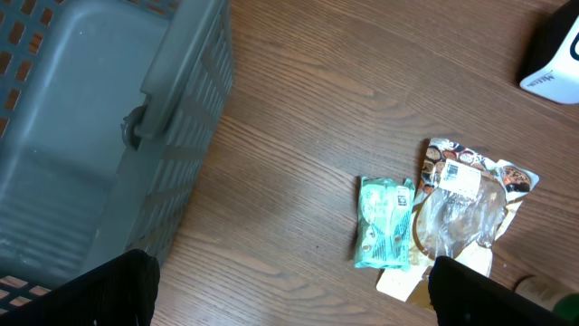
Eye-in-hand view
Which gripper side, left or right, should face away from the teal packet at (386, 197) for a sideways push, as the camera sees it?
=> left
If this photo were flipped vertically, would the teal packet at (386, 197) appear on the right or left side of the gripper?
=> right
